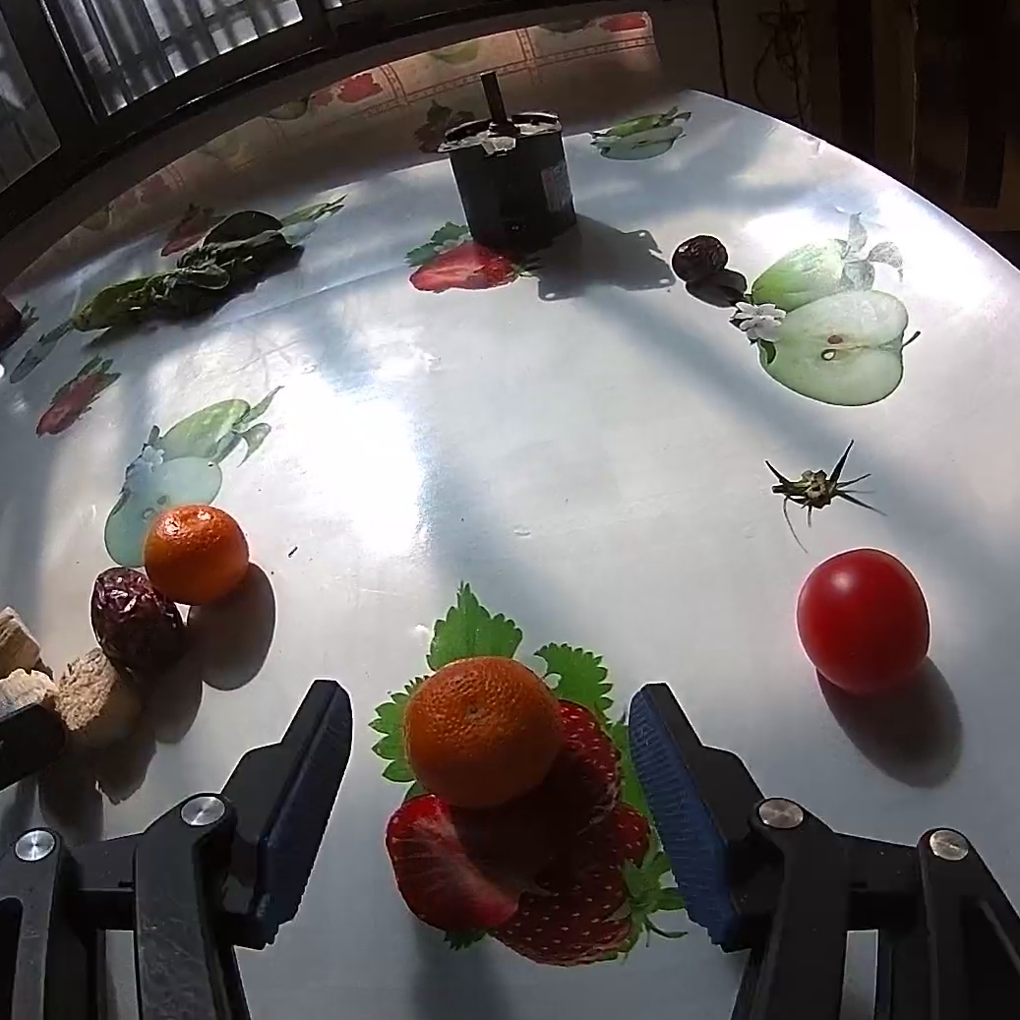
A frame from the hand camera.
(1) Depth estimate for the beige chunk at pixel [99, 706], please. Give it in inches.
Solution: I'd estimate 5.7in.
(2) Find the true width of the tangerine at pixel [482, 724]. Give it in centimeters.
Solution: Close to 3.1cm.
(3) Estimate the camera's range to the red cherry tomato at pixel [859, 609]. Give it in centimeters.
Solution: 10.4cm.
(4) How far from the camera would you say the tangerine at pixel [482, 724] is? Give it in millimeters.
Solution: Its depth is about 109mm.
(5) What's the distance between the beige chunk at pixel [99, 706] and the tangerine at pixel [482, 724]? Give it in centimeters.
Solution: ~11.9cm
